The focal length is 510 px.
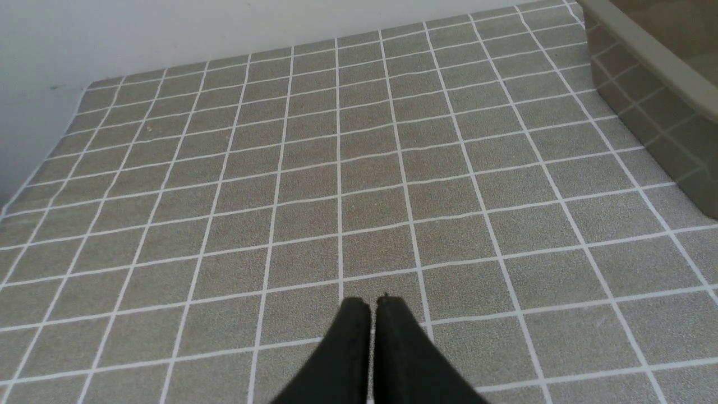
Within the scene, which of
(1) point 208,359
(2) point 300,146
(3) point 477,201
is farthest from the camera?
(2) point 300,146

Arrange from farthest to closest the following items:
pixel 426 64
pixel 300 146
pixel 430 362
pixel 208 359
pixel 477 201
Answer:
pixel 426 64
pixel 300 146
pixel 477 201
pixel 208 359
pixel 430 362

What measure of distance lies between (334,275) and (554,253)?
13.2cm

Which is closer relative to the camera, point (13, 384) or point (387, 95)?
point (13, 384)

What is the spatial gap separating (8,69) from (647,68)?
0.61 metres

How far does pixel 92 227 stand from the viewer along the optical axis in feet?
1.24

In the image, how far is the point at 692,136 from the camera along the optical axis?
0.28 m

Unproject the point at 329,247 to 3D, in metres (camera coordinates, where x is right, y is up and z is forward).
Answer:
(-0.021, -0.026, 0.328)

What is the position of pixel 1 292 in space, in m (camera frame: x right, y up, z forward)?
(-0.241, -0.057, 0.340)

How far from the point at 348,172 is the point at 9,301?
0.24 meters

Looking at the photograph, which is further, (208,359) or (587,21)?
(587,21)

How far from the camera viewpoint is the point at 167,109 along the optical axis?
491mm

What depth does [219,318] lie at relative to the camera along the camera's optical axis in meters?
0.30

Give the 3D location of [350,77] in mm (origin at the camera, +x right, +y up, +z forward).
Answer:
(-10, 126, 487)

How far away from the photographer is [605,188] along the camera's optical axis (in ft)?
1.09

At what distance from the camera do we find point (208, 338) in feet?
0.95

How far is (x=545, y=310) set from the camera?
10.71 inches

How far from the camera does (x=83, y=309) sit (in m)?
0.32

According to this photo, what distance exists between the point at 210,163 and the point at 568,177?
0.27 m

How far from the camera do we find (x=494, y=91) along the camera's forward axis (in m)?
0.43

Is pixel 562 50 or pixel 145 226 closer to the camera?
pixel 145 226

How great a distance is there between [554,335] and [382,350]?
19.4cm

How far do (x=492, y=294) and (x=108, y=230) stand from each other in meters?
0.27
